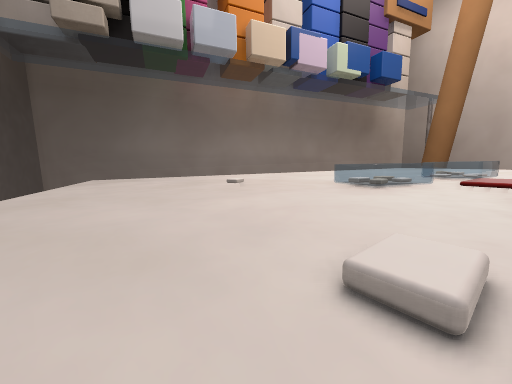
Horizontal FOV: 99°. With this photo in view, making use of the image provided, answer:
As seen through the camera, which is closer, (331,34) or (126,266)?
(126,266)

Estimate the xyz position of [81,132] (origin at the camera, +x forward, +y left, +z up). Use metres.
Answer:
(1.252, 1.002, 0.342)

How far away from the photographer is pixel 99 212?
26.9cm

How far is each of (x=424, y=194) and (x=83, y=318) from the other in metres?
0.447

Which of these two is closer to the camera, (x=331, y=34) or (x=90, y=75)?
(x=90, y=75)

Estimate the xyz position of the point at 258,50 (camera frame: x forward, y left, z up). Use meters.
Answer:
(1.194, -0.014, 0.775)

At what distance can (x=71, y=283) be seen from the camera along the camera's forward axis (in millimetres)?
107

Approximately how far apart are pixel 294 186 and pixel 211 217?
0.320m

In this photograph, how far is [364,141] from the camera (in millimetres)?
2141

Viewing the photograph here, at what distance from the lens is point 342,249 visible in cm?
14.2

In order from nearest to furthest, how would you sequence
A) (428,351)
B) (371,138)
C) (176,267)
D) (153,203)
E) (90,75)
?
1. (428,351)
2. (176,267)
3. (153,203)
4. (90,75)
5. (371,138)

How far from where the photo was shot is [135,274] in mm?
115

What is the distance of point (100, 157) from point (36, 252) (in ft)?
4.644

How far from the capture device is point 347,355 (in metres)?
0.064

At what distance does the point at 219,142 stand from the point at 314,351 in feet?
5.208

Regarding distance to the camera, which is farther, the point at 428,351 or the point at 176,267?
the point at 176,267

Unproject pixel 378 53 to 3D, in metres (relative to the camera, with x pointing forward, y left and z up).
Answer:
(1.591, -0.893, 1.010)

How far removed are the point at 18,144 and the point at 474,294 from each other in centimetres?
149.8

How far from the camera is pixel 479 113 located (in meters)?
1.970

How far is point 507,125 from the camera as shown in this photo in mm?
1818

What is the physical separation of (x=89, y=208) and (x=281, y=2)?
5.247 feet

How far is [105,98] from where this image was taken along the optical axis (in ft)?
4.197

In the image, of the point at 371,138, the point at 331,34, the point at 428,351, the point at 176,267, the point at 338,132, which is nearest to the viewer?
the point at 428,351
